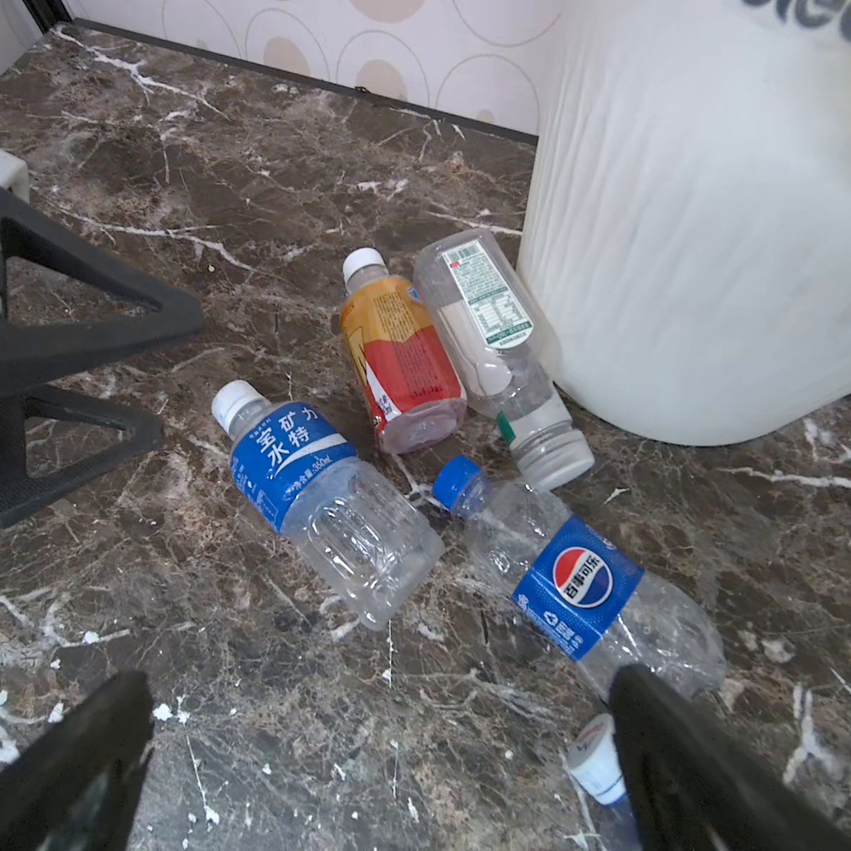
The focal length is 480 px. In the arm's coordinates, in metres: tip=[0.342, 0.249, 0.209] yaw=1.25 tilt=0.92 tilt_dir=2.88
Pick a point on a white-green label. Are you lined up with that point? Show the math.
White-green label: at (502, 317)
Going straight down, the gripper lands at: (404, 675)
Error right in the image ~ 0.068 m
Error up in the image ~ 0.181 m
Image right, in the arm's axes = (cos(yaw), sin(yaw)) = (cos(1.25), sin(1.25)) = (0.315, 0.949)
Image up, in the arm's axes = (-sin(yaw), cos(yaw)) = (-0.949, 0.315)
Move = error right * image right + error up * image up = 0.068 * (0.315, 0.949) + 0.181 * (-0.949, 0.315) = (-0.150, 0.122) m
Target = tip + move = (0.342, 0.249) + (-0.150, 0.122) = (0.192, 0.371) m
Length of the move = sqrt((-0.150)**2 + 0.122**2) = 0.193 m
Lined up (within 0.02 m)? 0.193 >= 0.02, so no
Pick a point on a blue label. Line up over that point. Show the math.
Blue label: at (577, 586)
Going straight down, the gripper lands at: (404, 675)
Error right in the image ~ 0.086 m
Error up in the image ~ 0.036 m
Image right, in the arm's axes = (cos(yaw), sin(yaw)) = (cos(1.25), sin(1.25)) = (0.315, 0.949)
Image up, in the arm's axes = (-sin(yaw), cos(yaw)) = (-0.949, 0.315)
Move = error right * image right + error up * image up = 0.086 * (0.315, 0.949) + 0.036 * (-0.949, 0.315) = (-0.007, 0.093) m
Target = tip + move = (0.342, 0.249) + (-0.007, 0.093) = (0.335, 0.342) m
Length of the move = sqrt((-0.007)**2 + 0.093**2) = 0.093 m
Lined up already (within 0.02 m)? 0.093 >= 0.02, so no
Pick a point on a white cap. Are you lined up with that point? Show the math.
White cap: at (591, 757)
Going straight down, the gripper lands at: (404, 675)
Error right in the image ~ 0.085 m
Error up in the image ~ -0.032 m
Image right, in the arm's axes = (cos(yaw), sin(yaw)) = (cos(1.25), sin(1.25)) = (0.315, 0.949)
Image up, in the arm's axes = (-sin(yaw), cos(yaw)) = (-0.949, 0.315)
Move = error right * image right + error up * image up = 0.085 * (0.315, 0.949) + (-0.032) * (-0.949, 0.315) = (0.057, 0.071) m
Target = tip + move = (0.342, 0.249) + (0.057, 0.071) = (0.399, 0.320) m
Length of the move = sqrt(0.057**2 + 0.071**2) = 0.091 m
Lined up (within 0.02 m)? 0.091 >= 0.02, so no
